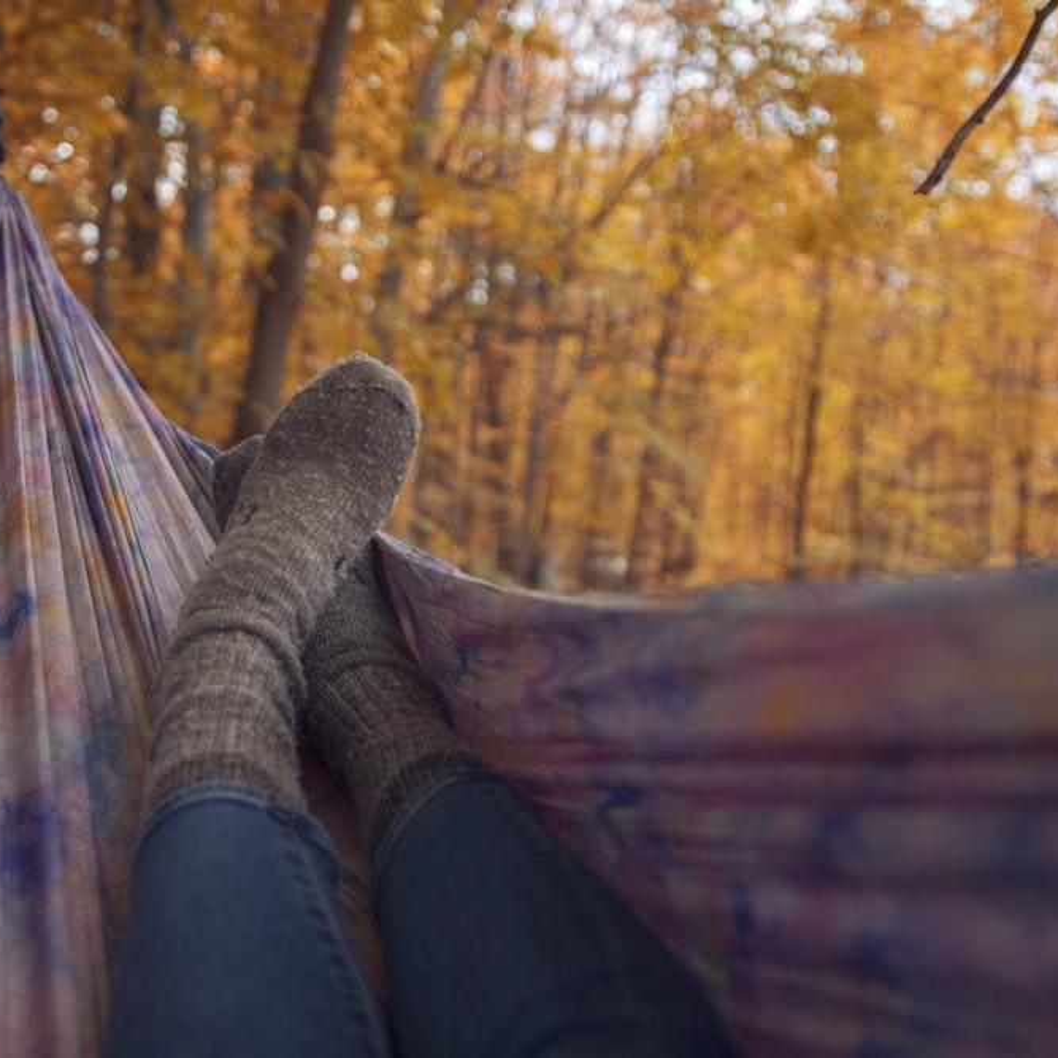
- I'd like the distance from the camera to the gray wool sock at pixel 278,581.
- 27.6 in
